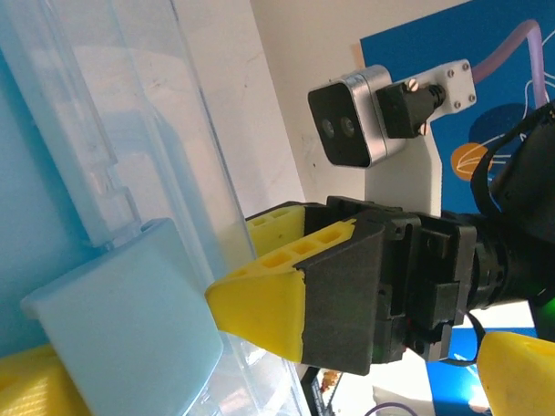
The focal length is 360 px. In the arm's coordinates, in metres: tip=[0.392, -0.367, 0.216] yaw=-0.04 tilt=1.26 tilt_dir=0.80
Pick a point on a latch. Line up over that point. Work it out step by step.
Latch: at (128, 338)
Where the gripper would land: left of the image
Offset right in the image ≈ -0.027 m, ignoring height (the point only appears right of the landing spot because of the viewpoint)
Offset up in the image ≈ 0.003 m
Image right, in the arm's axes = (cos(yaw), sin(yaw)) = (cos(-0.04), sin(-0.04)) = (0.999, -0.040)
Image up, in the arm's axes = (-sin(yaw), cos(yaw)) = (0.040, 0.999)
Move = offset right × image right + offset up × image up = -0.027 × (0.999, -0.040) + 0.003 × (0.040, 0.999) = (-0.027, 0.004) m
Target = tip + move = (0.392, -0.367) + (-0.027, 0.004) = (0.365, -0.363) m
Distance to move = √((-0.027)² + 0.004²) = 0.027 m
Lined up before moving (within 0.02 m)? 0.027 ≥ 0.02, so no
